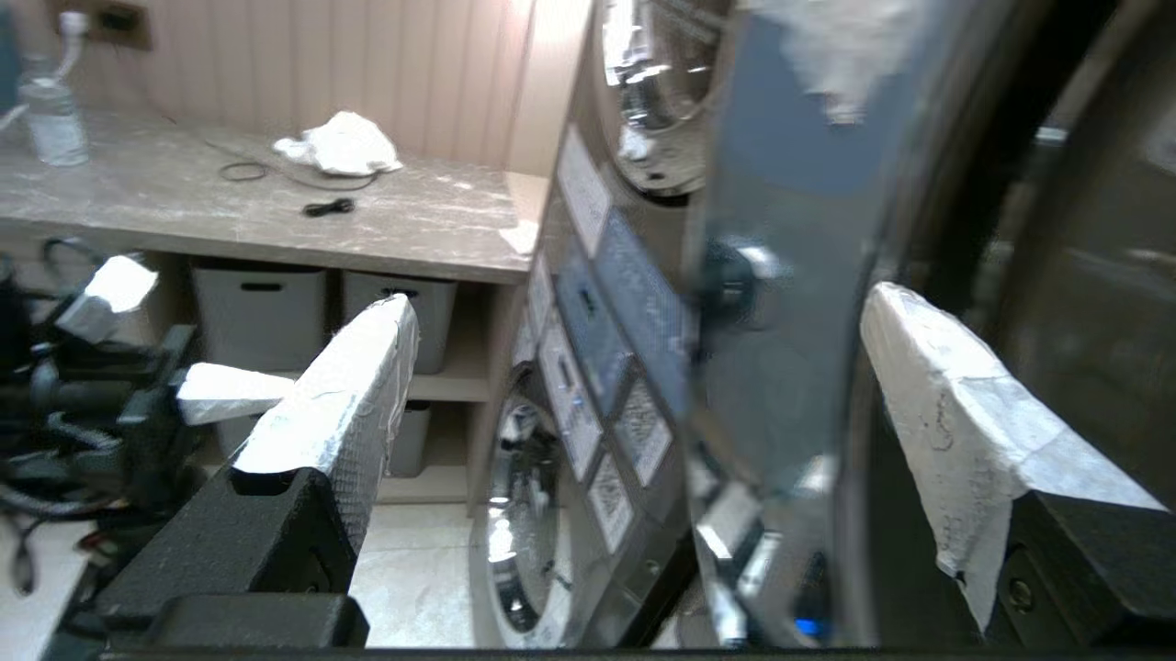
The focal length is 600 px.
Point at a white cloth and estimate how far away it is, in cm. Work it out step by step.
Pixel: (344, 148)
Edges: (275, 143), (392, 143)
Apparent size = 392 - 275 = 117 px
Real size: about 27.0 cm
Depth = focal length * real size / apparent size = 600 * 27.0 / 117 = 138.5 cm
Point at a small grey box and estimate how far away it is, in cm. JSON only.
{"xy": [263, 299], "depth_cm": 125.3}
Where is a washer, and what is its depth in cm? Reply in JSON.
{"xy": [582, 549], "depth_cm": 82.7}
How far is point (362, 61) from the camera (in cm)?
142.4
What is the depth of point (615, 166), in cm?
73.1
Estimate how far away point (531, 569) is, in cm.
107.3
